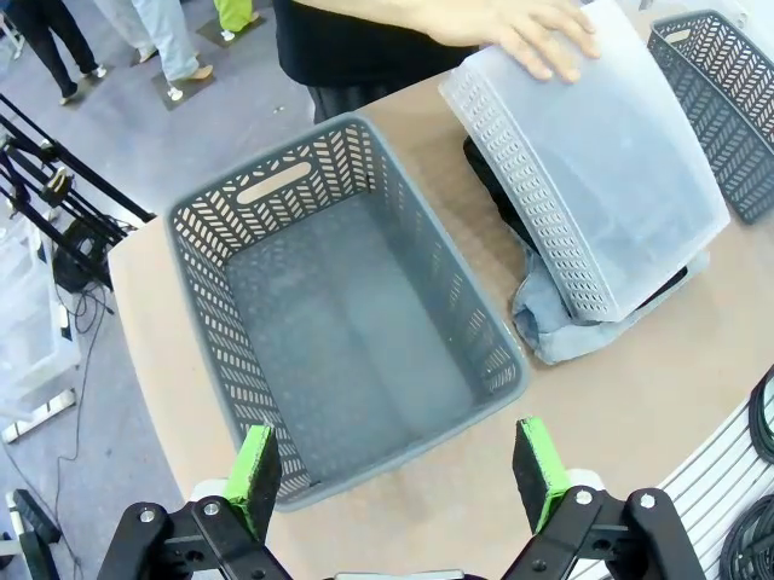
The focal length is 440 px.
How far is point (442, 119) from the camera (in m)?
0.55
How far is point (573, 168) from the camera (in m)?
0.36
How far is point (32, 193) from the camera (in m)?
1.72
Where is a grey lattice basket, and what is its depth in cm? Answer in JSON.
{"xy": [351, 331], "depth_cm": 45.5}
